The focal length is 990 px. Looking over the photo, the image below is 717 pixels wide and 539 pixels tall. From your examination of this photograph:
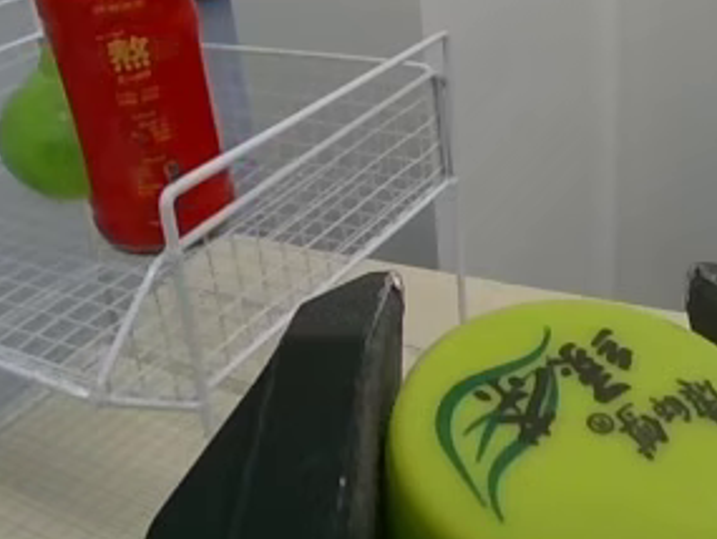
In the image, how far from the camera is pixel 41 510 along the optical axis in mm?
528

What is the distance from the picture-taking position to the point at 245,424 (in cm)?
7.5

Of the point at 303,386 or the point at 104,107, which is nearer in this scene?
the point at 303,386

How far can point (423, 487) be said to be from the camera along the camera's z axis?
0.072 metres

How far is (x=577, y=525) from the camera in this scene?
0.068 m

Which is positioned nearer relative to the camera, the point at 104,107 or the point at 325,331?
the point at 325,331

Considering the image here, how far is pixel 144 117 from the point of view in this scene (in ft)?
1.297

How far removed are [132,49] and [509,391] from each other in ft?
1.088

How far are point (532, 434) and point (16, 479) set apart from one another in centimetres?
52.0

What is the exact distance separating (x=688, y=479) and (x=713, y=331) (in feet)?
0.072

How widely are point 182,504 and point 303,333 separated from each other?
20 millimetres

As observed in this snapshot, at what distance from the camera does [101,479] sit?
21.38 inches

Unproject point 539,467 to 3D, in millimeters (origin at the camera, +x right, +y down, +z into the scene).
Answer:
(13, 14, 73)

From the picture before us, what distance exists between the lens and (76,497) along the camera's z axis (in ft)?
1.746

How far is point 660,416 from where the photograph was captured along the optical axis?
0.248ft

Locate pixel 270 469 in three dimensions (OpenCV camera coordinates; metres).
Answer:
(-0.006, 0.013, 0.069)

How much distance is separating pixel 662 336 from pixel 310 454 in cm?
3.3

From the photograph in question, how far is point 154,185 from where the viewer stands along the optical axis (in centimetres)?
40.9

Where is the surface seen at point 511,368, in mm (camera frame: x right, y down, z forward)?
(13, 8, 81)
